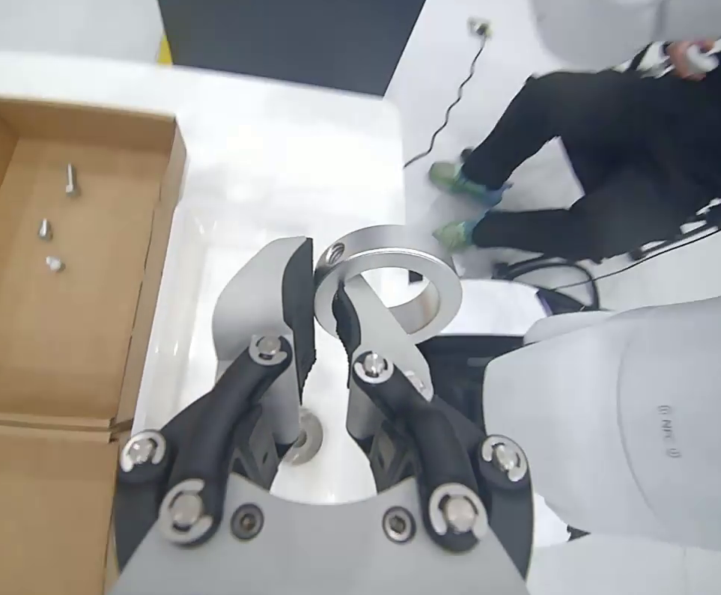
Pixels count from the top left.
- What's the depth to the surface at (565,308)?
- Approximately 95.7 centimetres
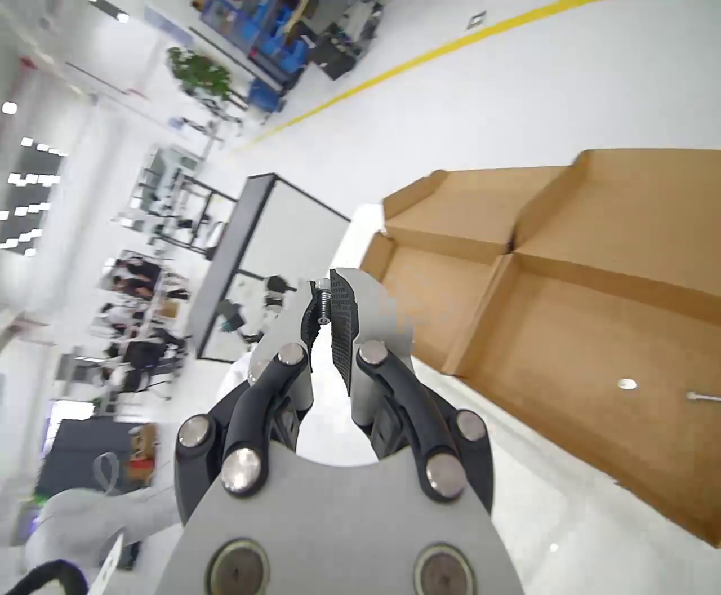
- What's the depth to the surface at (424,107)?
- Approximately 192.9 centimetres
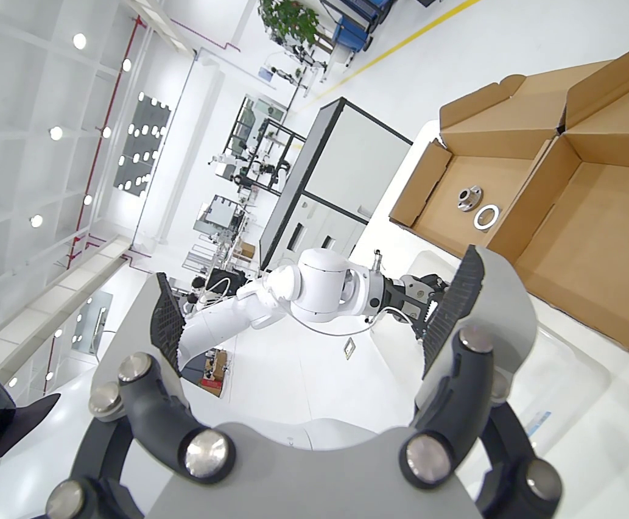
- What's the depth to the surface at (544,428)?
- Approximately 33.1 centimetres
